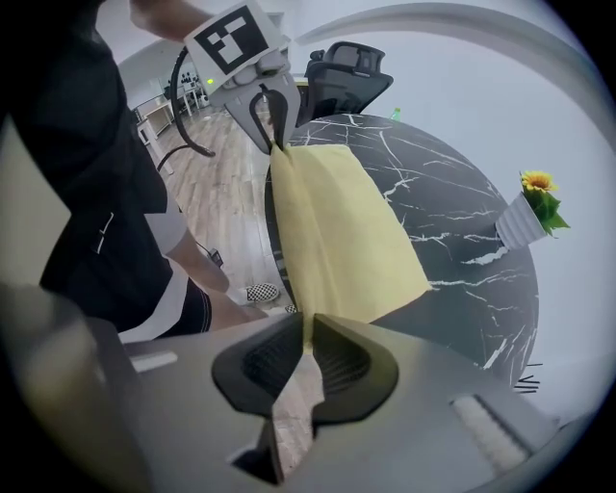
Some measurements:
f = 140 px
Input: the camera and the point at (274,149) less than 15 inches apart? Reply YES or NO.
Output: YES
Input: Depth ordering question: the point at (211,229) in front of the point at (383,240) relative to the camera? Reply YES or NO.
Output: NO
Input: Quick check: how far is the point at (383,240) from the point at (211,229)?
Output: 45.5 inches
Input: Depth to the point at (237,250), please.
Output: 35.2 inches
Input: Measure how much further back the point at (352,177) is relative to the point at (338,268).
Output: 2.2 inches
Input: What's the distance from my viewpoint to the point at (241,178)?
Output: 48.6 inches
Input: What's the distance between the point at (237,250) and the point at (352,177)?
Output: 35.5 inches
